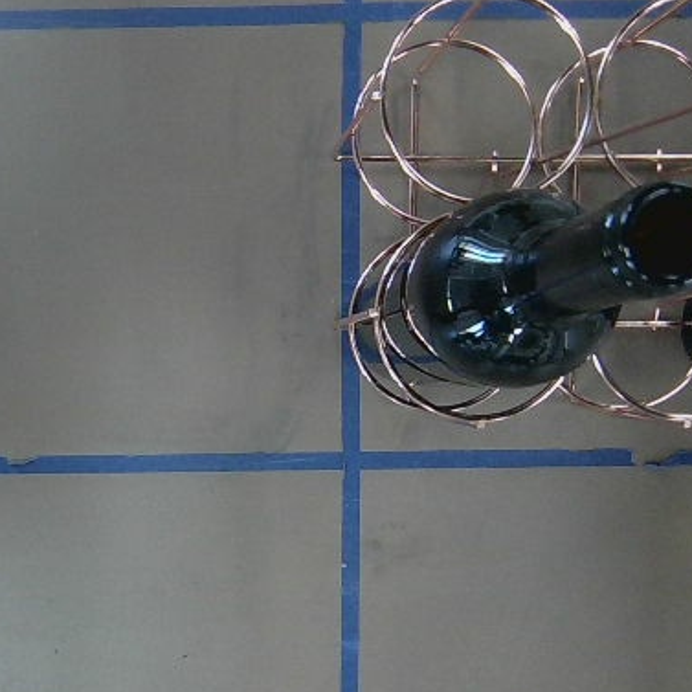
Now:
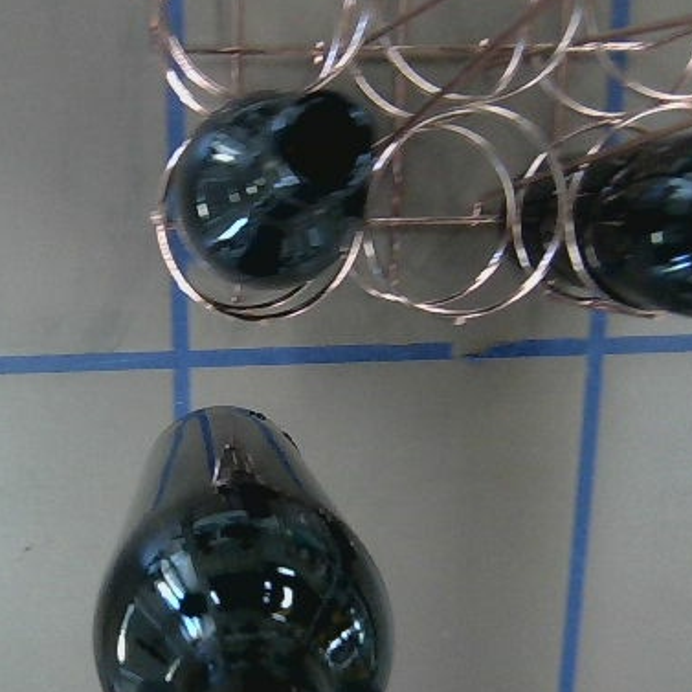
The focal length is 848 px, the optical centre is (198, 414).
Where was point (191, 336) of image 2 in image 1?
[363, 438]
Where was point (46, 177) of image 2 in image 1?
[222, 277]
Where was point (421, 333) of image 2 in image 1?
[601, 438]
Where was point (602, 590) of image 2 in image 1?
out of view
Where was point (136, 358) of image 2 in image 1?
[305, 459]
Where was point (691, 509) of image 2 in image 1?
out of view
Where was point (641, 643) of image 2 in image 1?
out of view
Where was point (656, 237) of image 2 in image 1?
out of view
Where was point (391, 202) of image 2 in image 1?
hidden
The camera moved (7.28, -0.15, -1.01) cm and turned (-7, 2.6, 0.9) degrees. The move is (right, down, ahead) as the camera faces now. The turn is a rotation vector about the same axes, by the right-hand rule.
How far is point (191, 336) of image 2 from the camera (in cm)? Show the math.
In image 1: (363, 438)
Lens distortion: small
Without the rotation = (363, 438) rotated by (7, -2.6, -0.9) degrees = (323, 332)
Parallax in x = 323 − 191 = 132 px
Pixels from centre = 323 − 198 = 125 px
Depth = (focal length × move right − pixels from centre × move ahead) / parallax = (848 × 7.28 − 125 × (-1.01)) / 132 = (6173.44 − (-126.25)) / 132 = 6299.69 / 132 = 47.7 cm
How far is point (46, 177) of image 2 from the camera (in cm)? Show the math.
In image 1: (222, 277)
Lens distortion: small
Without the rotation = (222, 277) rotated by (7, -2.6, -0.9) degrees = (181, 168)
Parallax in x = 181 − 46 = 135 px
Pixels from centre = 181 − 198 = -17 px
Depth = (focal length × move right − pixels from centre × move ahead) / parallax = (848 × 7.28 − (-17) × (-1.01)) / 135 = (6173.44 − 17.17) / 135 = 6156.27 / 135 = 45.6 cm
